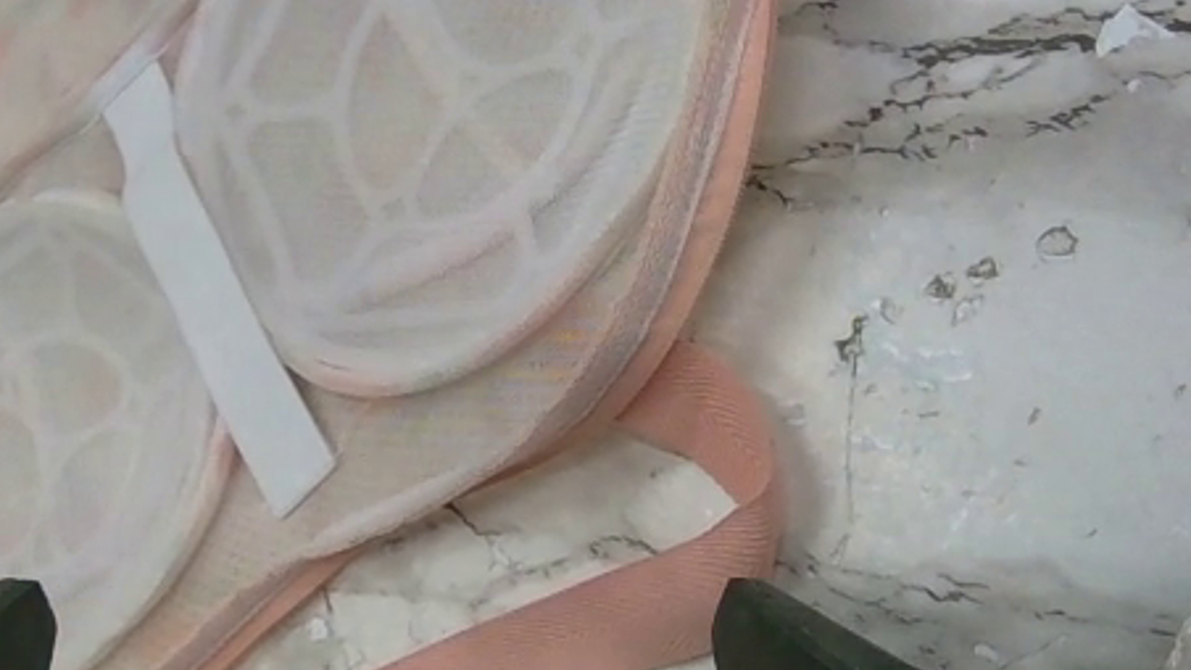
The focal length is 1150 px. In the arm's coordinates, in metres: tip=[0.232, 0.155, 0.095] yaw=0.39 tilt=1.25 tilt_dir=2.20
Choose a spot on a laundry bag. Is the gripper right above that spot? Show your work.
Laundry bag: pixel (251, 106)
Going straight down, the gripper lands at: (649, 660)
Gap right in the image ≈ -0.088 m
Gap up in the image ≈ 0.143 m
Image right, in the arm's axes = (cos(yaw), sin(yaw)) = (cos(0.39), sin(0.39)) = (0.925, 0.380)
Image up, in the arm's axes = (-sin(yaw), cos(yaw)) = (-0.380, 0.925)
Move = gap right * image right + gap up * image up = -0.088 * (0.925, 0.380) + 0.143 * (-0.380, 0.925) = (-0.136, 0.099) m
Target = tip + move = (0.232, 0.155) + (-0.136, 0.099) = (0.096, 0.254) m
Distance to move = sqrt((-0.136)^2 + 0.099^2) = 0.168 m
Lined up (within 0.02 m)? 0.168 >= 0.02, so no
